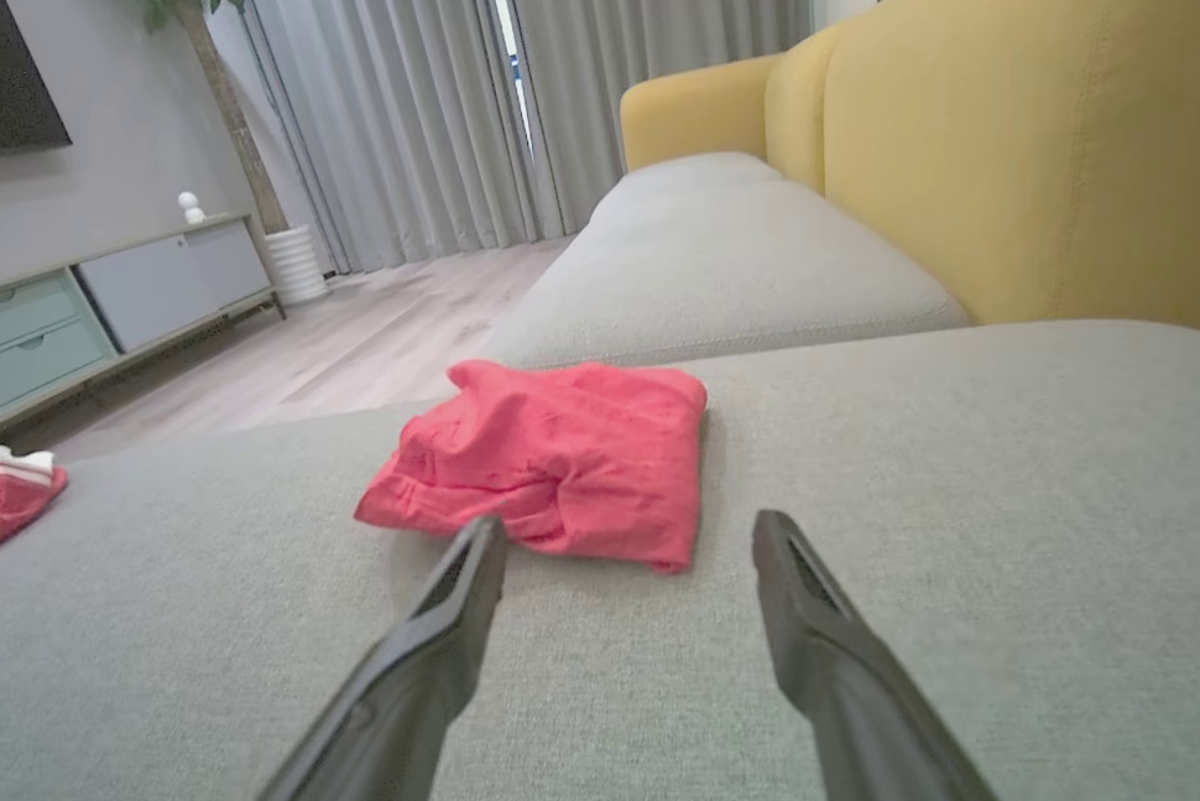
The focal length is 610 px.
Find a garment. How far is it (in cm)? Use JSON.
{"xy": [562, 448], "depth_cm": 25.0}
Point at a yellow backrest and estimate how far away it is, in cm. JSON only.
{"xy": [1122, 151], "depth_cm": 47.1}
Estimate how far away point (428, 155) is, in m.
3.48
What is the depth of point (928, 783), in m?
0.06
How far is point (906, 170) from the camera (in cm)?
83.6
